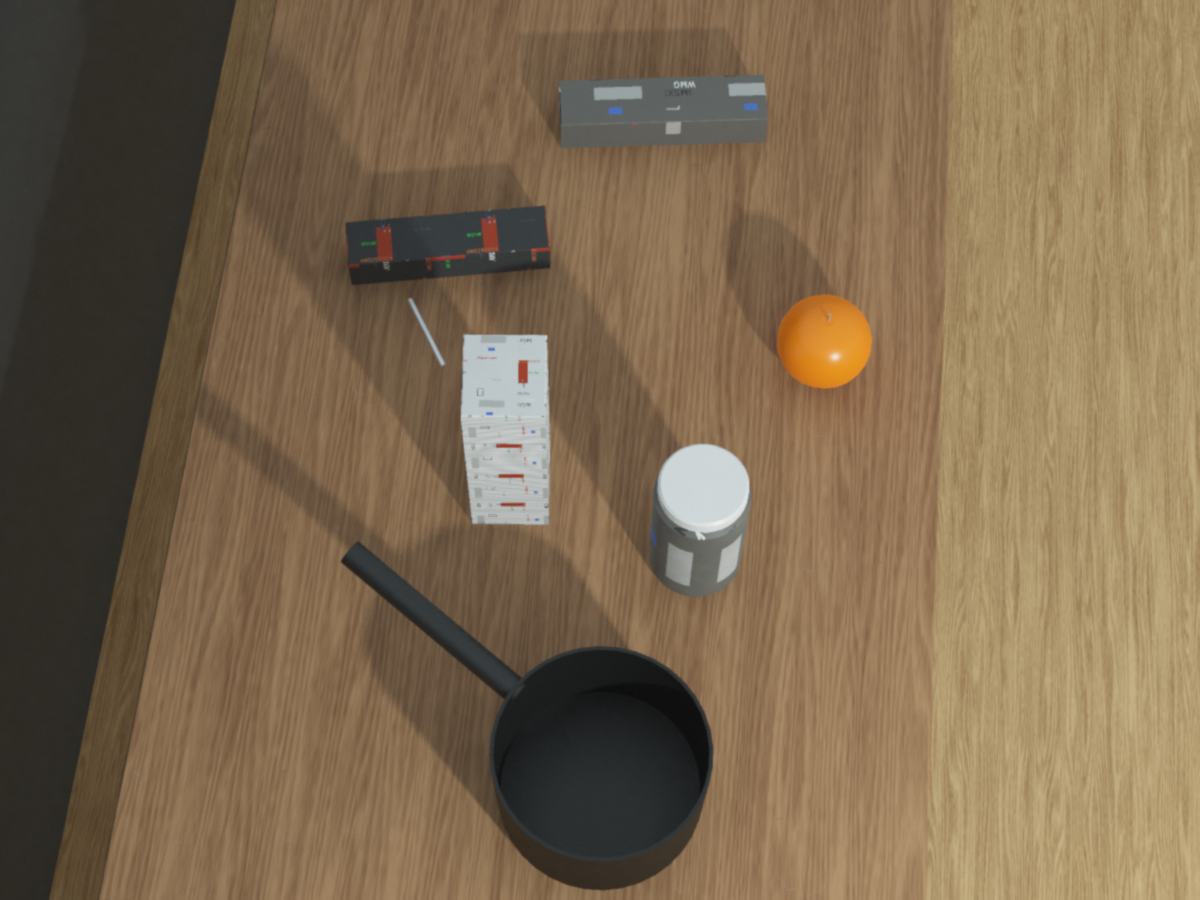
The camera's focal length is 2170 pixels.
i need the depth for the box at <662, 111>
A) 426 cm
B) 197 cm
B
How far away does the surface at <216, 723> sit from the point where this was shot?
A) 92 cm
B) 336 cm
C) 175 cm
C
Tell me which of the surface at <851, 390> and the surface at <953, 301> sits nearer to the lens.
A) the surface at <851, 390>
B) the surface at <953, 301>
A
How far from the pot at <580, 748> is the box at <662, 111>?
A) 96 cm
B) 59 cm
B
